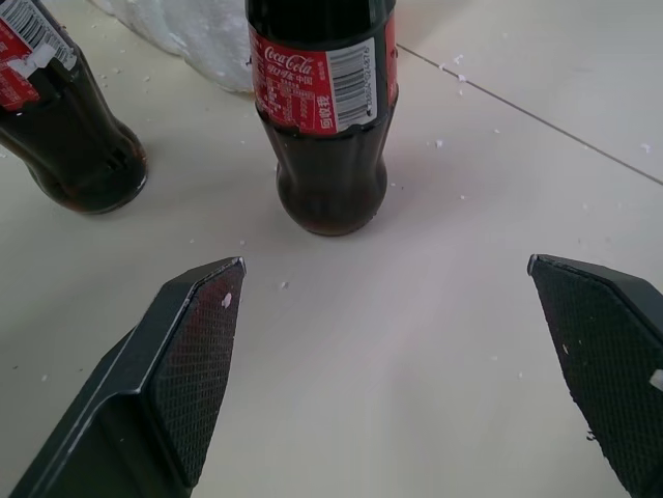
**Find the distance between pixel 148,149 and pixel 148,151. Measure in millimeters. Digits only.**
2

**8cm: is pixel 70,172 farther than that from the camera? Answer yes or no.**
Yes.

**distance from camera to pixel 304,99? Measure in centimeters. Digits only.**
14.0

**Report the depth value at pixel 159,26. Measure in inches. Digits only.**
9.7

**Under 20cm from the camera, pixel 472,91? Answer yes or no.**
No.

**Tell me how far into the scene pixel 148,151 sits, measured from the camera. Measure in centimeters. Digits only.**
25.3

